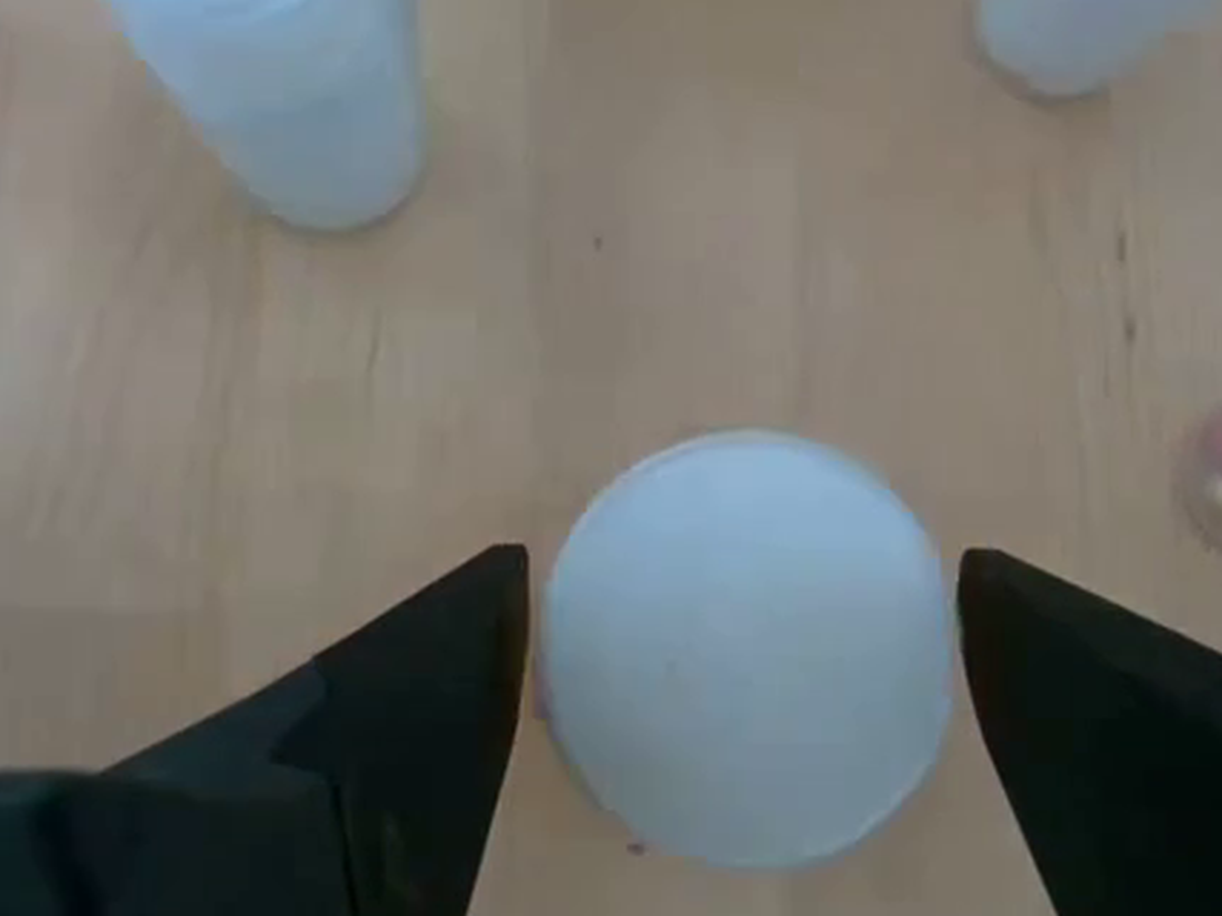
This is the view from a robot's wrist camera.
Which way should the white bottle near (264,21) slide to get closer to the centre of the photo, right or left?
right

Asked which side of the white bottle near (264,21) the round white cap near (748,631) is on, which answer would be a lie, right or left?
left

